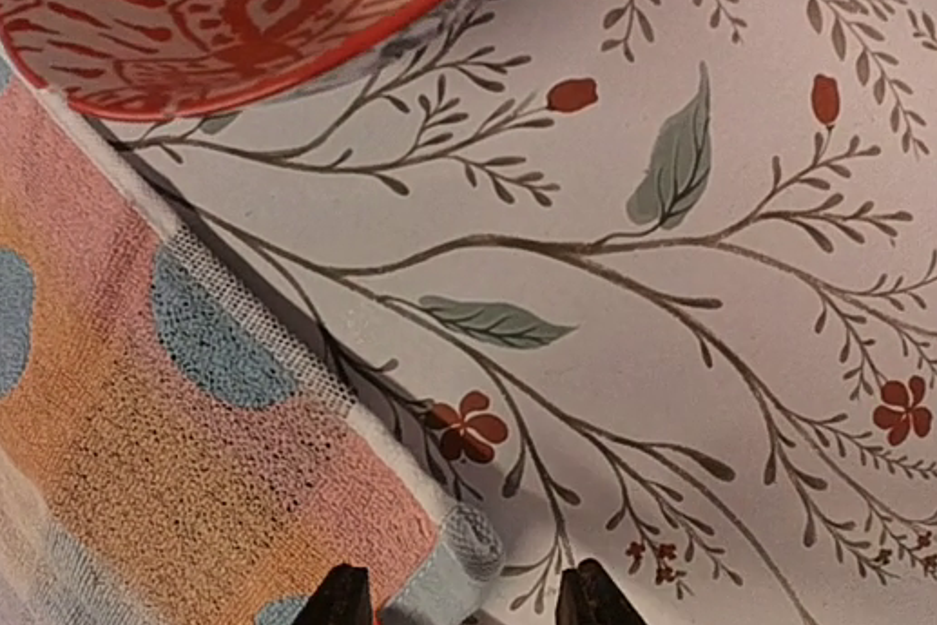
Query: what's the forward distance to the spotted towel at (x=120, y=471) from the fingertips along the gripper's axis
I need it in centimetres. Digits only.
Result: 4.6
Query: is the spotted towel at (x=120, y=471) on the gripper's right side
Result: No
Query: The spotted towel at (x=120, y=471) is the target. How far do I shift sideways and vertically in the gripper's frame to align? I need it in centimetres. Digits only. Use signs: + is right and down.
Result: (-9.2, 2.3)
